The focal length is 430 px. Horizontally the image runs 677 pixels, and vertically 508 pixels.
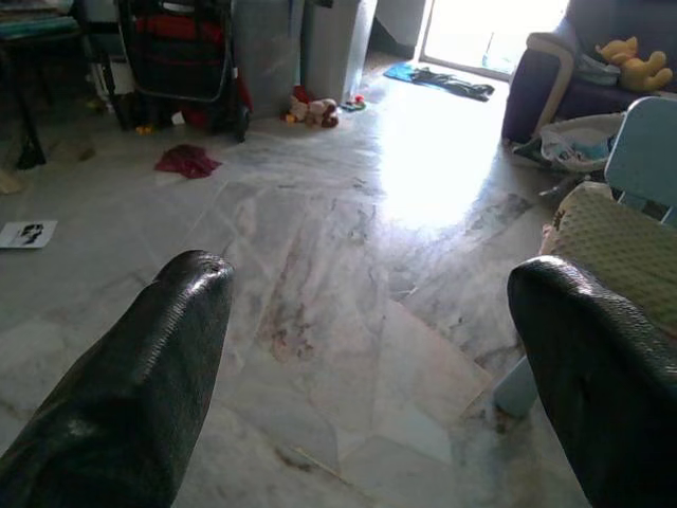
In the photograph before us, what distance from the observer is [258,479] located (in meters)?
0.813

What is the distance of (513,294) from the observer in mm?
101

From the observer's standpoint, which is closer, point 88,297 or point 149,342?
point 149,342

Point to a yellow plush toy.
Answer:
(625,61)

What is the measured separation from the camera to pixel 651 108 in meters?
0.829

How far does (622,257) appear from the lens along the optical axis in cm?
78.5

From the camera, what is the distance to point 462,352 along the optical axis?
1106 millimetres

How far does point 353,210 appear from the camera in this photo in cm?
151.9

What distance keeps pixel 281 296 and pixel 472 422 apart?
56.0cm

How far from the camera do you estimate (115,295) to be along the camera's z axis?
3.526ft

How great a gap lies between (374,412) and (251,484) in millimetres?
292

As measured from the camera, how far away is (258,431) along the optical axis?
87.8 centimetres

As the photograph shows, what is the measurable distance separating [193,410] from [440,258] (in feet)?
4.430

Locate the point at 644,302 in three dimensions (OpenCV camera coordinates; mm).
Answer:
(512, 79, 733)

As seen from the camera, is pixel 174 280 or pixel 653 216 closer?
pixel 174 280

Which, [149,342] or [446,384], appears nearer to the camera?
[149,342]

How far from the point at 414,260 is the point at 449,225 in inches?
10.13

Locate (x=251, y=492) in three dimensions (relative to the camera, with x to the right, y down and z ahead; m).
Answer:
(-0.172, 0.439, 0.797)
